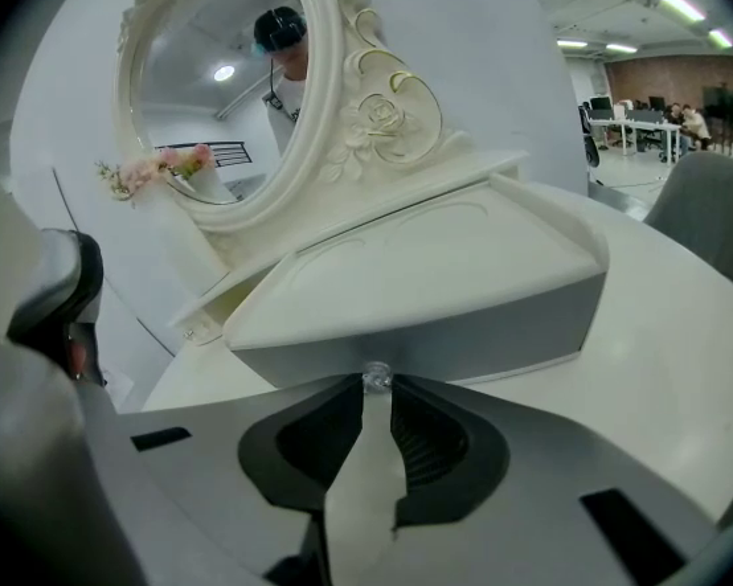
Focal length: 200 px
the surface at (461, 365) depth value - 0.11m.
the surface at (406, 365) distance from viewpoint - 0.12m.
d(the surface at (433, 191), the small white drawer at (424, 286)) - 0.13m.
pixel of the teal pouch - Not in this picture.
